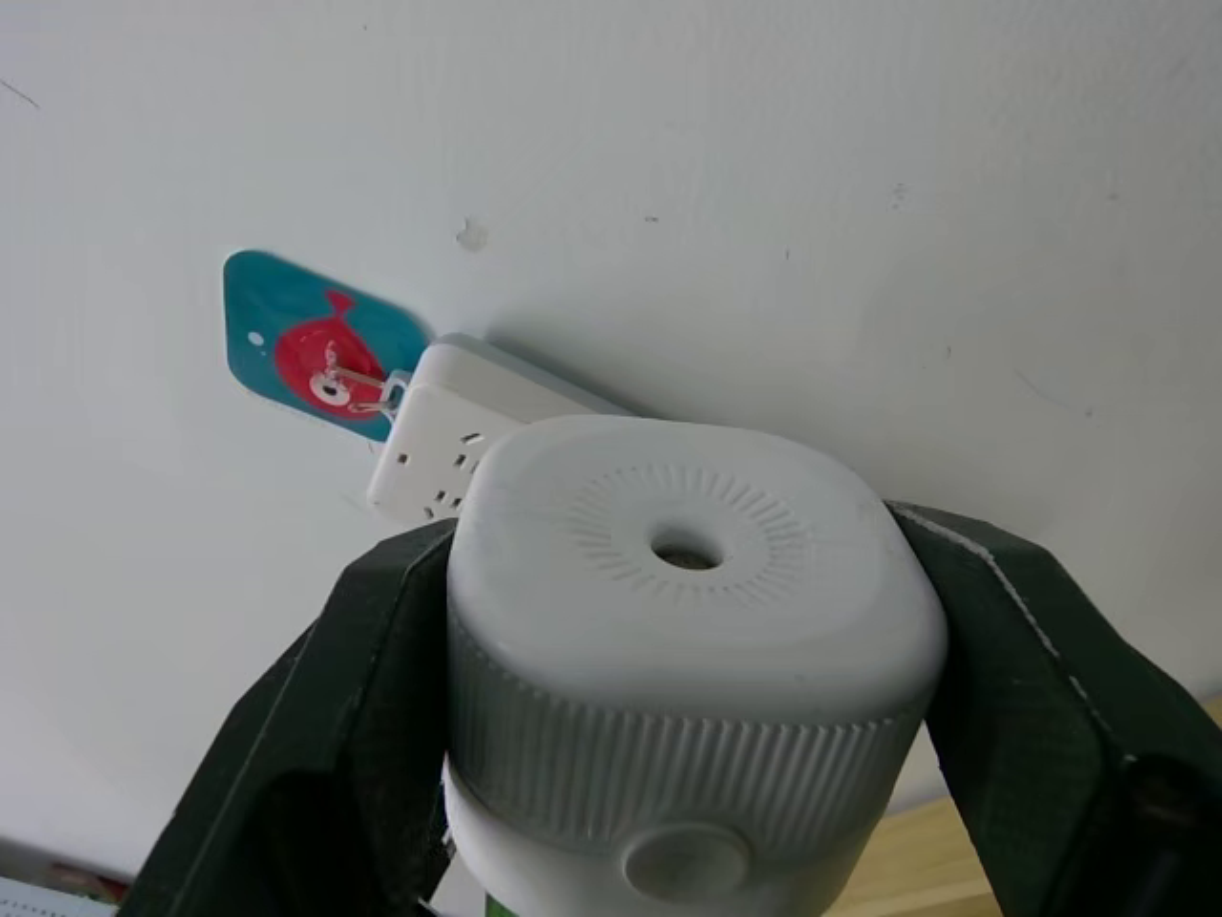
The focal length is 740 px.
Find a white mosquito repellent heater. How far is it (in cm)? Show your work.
Location: (697, 631)
Edges: (451, 663), (938, 672)
Size in pixels = sqrt((938 - 451)^2 + (672 - 663)^2) = 487 px
True size: about 4.8 cm
Depth = focal length * true size / size in pixels = 740 * 4.8 / 487 = 7.3 cm
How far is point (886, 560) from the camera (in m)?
0.083
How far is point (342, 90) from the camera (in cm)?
17.1
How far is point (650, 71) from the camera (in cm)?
15.7
